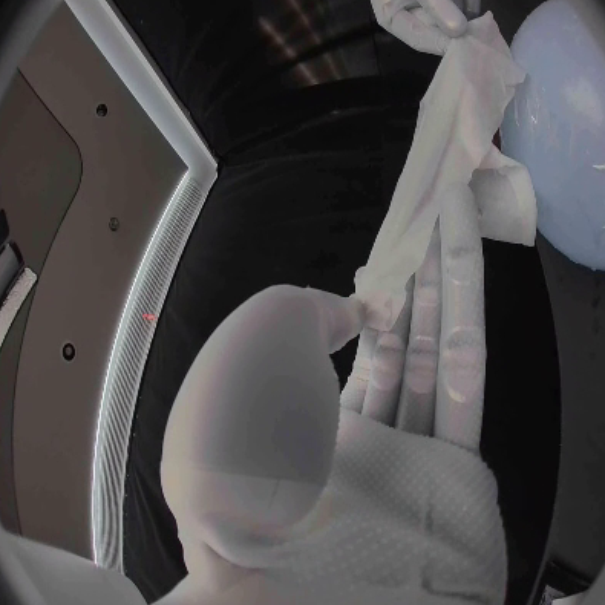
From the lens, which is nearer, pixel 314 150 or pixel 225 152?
pixel 314 150

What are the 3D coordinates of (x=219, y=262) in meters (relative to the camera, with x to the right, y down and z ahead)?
(-0.439, -0.172, 1.054)

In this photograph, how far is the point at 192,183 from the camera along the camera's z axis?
4.111ft

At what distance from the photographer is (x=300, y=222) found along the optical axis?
34.10 inches

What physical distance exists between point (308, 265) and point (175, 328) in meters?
0.852

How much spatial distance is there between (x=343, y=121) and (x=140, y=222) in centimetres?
123.7

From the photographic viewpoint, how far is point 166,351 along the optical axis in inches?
41.80

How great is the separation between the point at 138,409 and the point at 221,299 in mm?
862

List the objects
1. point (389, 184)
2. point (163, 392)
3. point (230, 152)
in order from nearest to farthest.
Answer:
point (389, 184) < point (163, 392) < point (230, 152)

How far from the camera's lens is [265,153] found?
1.181 metres

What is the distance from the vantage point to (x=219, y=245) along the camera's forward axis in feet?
3.613

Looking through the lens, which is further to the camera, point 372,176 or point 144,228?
point 144,228

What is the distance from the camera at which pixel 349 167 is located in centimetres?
84.2

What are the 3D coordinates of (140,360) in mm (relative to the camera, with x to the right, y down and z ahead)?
(-1023, 276, 1062)

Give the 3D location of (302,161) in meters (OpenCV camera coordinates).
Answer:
(-0.006, -0.590, 1.000)

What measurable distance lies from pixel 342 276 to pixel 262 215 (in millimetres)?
531

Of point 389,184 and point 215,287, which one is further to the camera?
point 215,287

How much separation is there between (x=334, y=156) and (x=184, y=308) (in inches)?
40.52

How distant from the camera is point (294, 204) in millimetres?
920

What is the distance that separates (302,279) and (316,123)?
781 mm

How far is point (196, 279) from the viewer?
3.657ft

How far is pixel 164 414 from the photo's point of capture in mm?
918

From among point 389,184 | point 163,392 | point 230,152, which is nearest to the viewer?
point 389,184
